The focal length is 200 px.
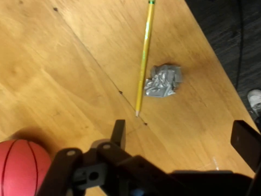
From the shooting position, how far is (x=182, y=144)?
1.099 feet

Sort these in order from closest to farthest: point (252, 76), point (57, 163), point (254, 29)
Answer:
point (57, 163)
point (254, 29)
point (252, 76)

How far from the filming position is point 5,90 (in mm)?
338

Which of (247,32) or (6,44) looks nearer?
(6,44)

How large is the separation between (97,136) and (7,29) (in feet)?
0.688

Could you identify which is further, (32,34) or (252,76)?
(252,76)

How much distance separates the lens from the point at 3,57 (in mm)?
315

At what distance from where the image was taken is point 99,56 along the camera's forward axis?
292mm

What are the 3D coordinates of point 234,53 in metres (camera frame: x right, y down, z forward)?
(0.589, -0.249, 1.093)

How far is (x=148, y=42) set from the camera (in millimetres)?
274

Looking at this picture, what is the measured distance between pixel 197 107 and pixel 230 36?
945mm

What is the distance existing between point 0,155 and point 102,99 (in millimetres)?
161

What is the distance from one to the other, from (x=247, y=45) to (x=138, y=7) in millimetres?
1039

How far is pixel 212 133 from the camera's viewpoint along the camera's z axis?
31.8 centimetres

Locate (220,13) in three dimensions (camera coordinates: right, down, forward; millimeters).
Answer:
(469, -445, 1022)

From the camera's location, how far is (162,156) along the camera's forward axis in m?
0.352

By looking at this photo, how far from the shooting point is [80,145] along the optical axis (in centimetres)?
36.6
